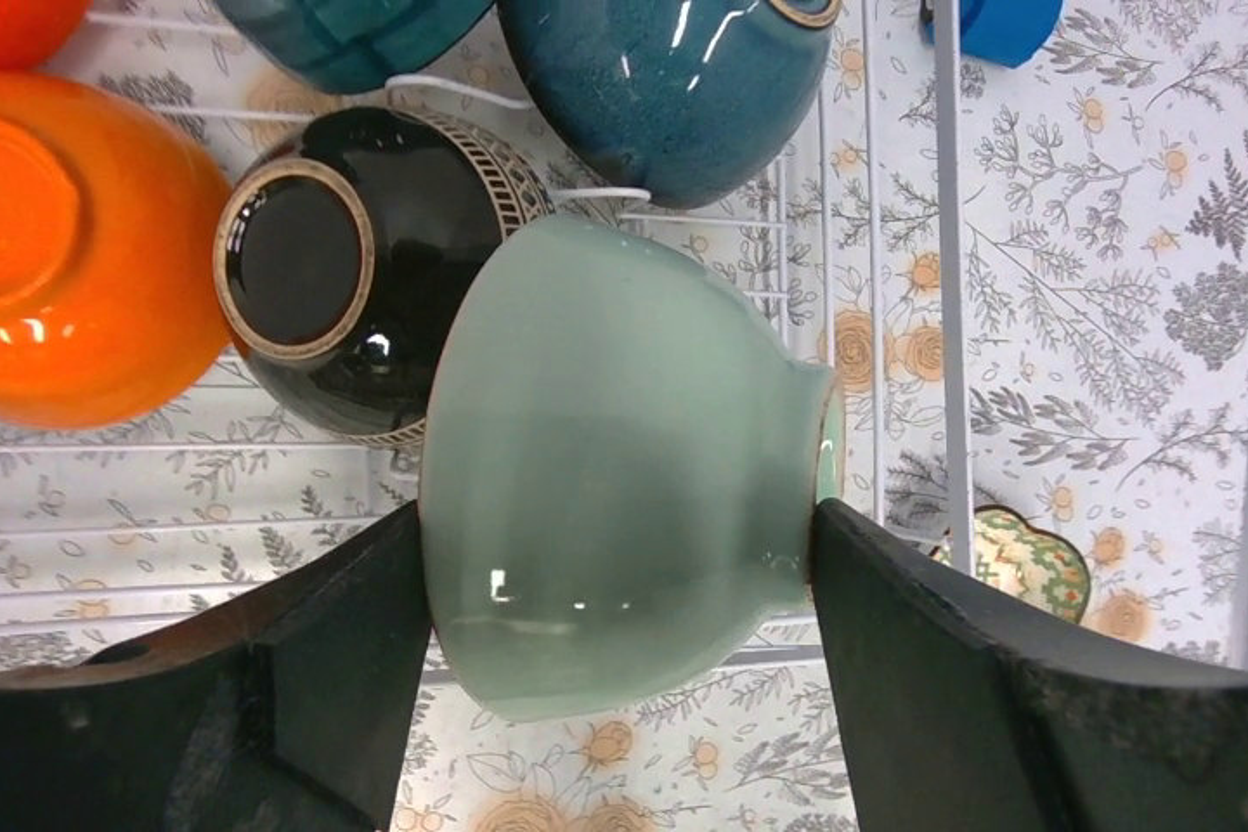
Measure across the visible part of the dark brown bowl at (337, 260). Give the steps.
Actual span: about 9.5 cm
Opposite edges: (277, 396), (443, 116)
Span in the image = sqrt((443 - 277)^2 + (396 - 116)^2) = 326 px
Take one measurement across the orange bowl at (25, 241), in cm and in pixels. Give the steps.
Actual span: about 10.8 cm
Opposite edges: (57, 78), (57, 427)
Span in the image = 427 - 78 = 349 px
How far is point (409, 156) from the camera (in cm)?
20.4
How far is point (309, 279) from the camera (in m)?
0.198
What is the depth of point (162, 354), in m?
0.239
